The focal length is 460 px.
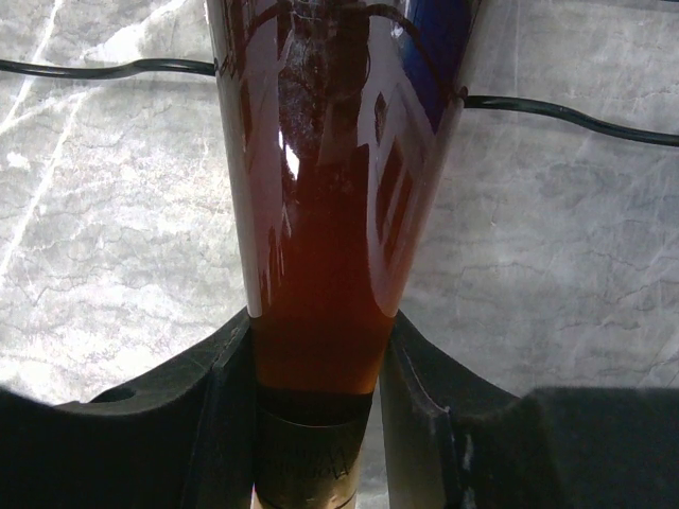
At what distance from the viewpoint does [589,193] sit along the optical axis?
5.68 inches

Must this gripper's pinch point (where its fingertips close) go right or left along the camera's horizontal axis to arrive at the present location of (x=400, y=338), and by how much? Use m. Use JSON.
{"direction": "right", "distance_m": 0.019}

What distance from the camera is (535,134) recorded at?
14.3 cm

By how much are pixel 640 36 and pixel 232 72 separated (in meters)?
0.122

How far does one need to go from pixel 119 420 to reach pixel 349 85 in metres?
0.074

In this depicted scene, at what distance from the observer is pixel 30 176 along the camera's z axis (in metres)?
0.161

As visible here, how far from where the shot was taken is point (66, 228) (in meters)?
0.162

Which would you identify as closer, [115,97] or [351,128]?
[351,128]

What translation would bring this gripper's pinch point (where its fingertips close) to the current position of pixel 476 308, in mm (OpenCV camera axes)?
(51, 0, 3)

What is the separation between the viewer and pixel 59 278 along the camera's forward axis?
0.540 feet

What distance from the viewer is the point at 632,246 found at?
0.476ft

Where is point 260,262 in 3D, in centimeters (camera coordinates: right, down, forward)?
(-1.8, 0.2, 10.8)

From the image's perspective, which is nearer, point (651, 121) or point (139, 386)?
point (139, 386)

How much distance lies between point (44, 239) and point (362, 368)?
126mm

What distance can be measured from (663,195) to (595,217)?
0.070 feet

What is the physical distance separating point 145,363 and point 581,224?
156 mm

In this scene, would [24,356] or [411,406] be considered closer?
[411,406]

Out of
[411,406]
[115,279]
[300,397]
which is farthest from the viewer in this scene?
[115,279]

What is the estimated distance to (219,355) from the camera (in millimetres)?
95

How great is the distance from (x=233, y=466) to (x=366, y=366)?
3.9 cm

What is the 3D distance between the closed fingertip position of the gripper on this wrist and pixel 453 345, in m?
0.045

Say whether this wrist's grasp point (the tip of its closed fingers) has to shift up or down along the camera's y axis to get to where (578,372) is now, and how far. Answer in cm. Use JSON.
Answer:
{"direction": "down", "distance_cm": 2.1}

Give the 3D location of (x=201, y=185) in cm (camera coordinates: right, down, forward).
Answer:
(-4.7, -2.3, 15.6)

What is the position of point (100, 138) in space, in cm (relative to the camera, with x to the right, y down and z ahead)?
(-8.2, -4.0, 15.7)

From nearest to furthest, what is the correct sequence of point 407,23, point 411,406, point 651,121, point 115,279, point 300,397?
point 411,406
point 407,23
point 300,397
point 651,121
point 115,279

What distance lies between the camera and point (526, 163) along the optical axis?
0.475ft

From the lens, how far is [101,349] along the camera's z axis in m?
0.166
